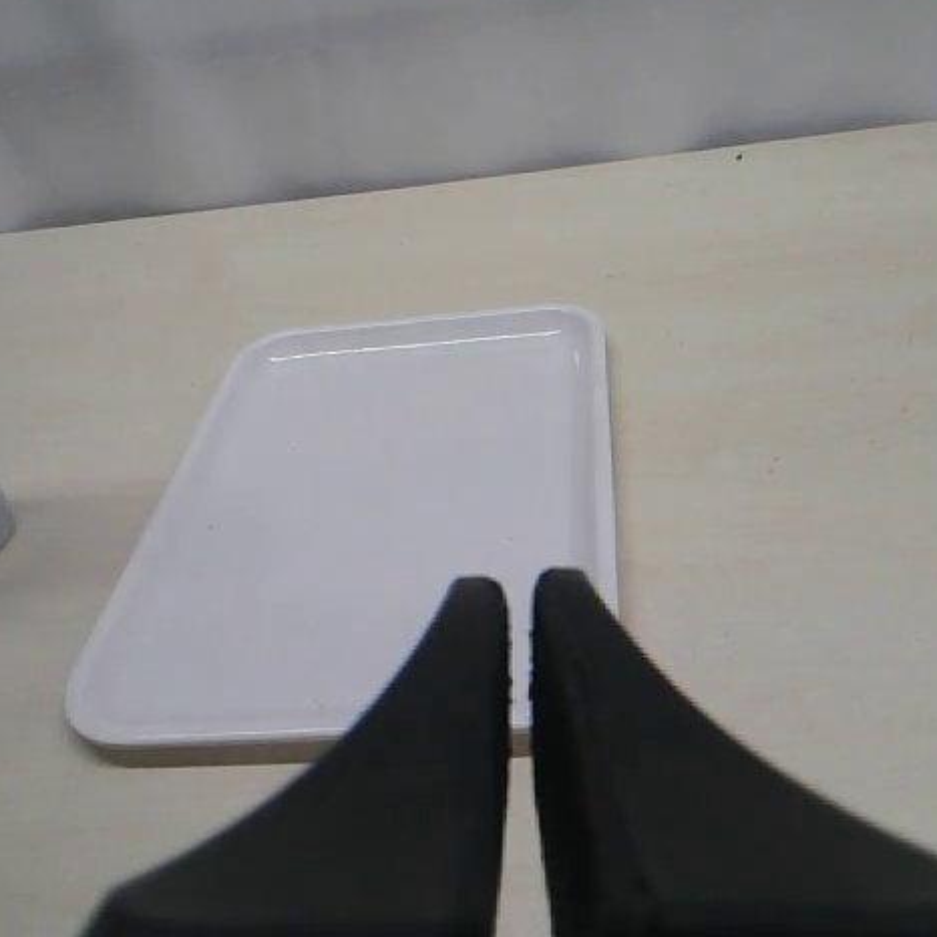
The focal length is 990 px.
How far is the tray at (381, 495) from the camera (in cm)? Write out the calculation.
True span: about 19.7 cm
Edges: (144, 534), (617, 526)
Apparent span = sqrt((617 - 144)^2 + (534 - 526)^2) = 473 px
Distance from the camera = focal length * true span / apparent span = 990 * 19.7 / 473 = 41.2 cm
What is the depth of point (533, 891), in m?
0.286
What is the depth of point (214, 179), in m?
0.727
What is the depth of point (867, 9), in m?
0.641
